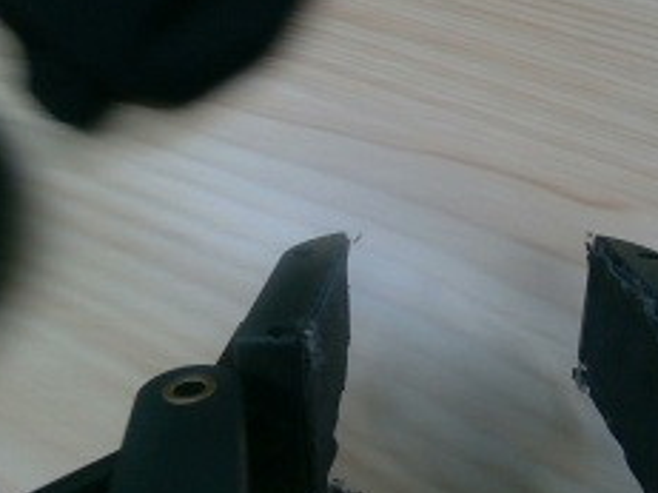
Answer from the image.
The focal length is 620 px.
<question>Which sits closer to the camera, the surface at 9,448 or the surface at 320,465, in this frame?
A. the surface at 320,465
B. the surface at 9,448</question>
<answer>A. the surface at 320,465</answer>
<question>how far is the surface at 9,448 from the surface at 309,38 in real life
A. 1 cm
B. 12 cm
C. 5 cm
D. 2 cm</question>
<answer>B. 12 cm</answer>
<question>Is the surface at 272,263 or the surface at 309,38 the nearer one?
A. the surface at 309,38
B. the surface at 272,263</question>
<answer>B. the surface at 272,263</answer>
